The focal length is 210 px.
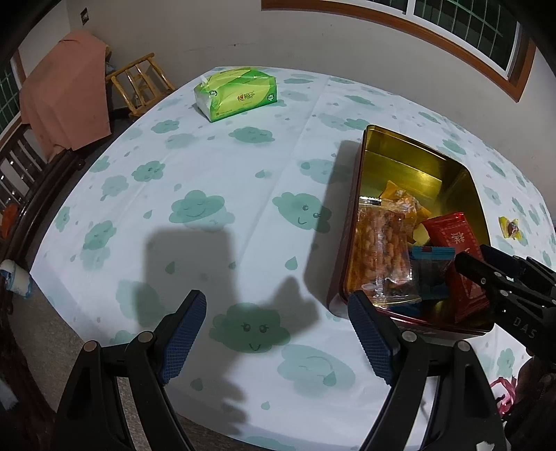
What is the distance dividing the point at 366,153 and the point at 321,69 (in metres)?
1.025

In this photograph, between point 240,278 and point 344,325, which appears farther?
point 240,278

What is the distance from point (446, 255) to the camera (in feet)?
0.478

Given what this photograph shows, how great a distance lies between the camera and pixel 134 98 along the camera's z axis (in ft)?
3.595

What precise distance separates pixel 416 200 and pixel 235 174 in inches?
8.61

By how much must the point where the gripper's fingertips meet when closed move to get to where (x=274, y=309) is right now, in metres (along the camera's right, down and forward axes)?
(-0.002, 0.029, 0.048)

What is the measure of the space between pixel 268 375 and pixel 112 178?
0.360 m

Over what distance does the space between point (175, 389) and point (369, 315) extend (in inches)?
6.90

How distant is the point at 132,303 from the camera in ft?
0.578

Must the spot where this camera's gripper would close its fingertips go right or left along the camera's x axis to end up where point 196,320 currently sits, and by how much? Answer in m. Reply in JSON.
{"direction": "left", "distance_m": 0.039}

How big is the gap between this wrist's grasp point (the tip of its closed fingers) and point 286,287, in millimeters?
59

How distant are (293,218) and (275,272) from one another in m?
0.062

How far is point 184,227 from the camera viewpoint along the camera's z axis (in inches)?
8.64

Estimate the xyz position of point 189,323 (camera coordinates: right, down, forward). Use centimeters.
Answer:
(-4.0, 4.0, 8.7)

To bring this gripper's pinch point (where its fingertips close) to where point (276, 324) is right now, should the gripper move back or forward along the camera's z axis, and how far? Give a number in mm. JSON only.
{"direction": "forward", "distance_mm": 41}

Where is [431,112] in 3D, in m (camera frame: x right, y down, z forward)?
(0.420, -0.338, 0.396)

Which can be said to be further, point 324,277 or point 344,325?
point 324,277

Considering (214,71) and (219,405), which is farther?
(214,71)

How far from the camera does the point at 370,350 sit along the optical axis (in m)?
0.076

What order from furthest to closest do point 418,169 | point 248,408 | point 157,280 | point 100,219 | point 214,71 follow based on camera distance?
point 214,71 → point 418,169 → point 100,219 → point 157,280 → point 248,408

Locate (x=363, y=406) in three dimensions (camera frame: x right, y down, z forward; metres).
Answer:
(0.075, 0.148, 0.131)

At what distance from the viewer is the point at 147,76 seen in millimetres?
1082

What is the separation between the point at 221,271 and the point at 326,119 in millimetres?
300

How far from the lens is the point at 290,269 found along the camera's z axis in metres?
0.197

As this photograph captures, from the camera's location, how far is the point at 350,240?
6.07 inches

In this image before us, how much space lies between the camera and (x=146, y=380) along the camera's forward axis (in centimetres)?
4.8

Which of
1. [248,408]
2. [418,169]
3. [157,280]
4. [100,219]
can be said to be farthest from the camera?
[418,169]
